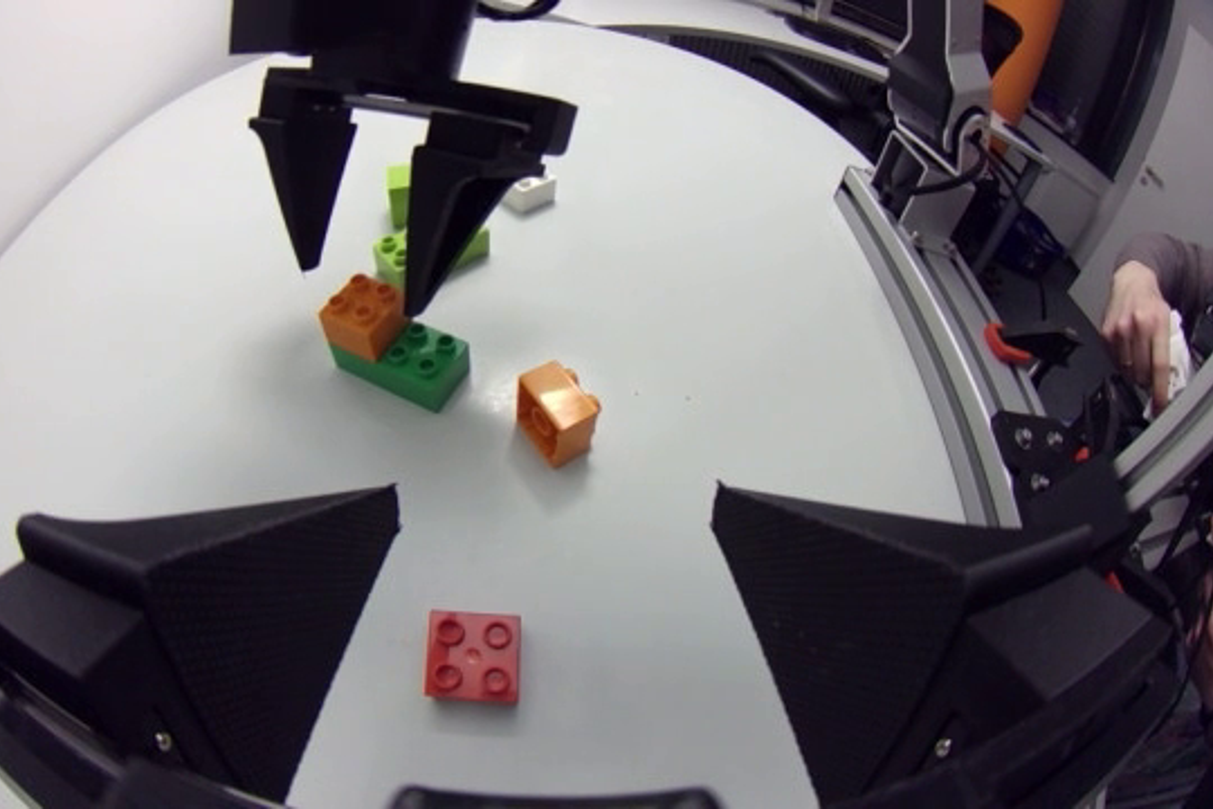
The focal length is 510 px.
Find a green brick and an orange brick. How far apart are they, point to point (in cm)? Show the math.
Green brick: at (423, 367), depth ≈ 22.5 cm
Orange brick: at (362, 317), depth ≈ 21.2 cm
Difference across the image ≈ 3.3 cm
Depth difference = 22.5 − 21.2 = 1.3 cm
Distance = √(difference across the image² + depth difference²) = √(3.3² + 1.3²) = 3.5 cm
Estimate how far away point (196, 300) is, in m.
0.268
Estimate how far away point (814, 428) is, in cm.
24.2
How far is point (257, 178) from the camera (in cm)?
36.2
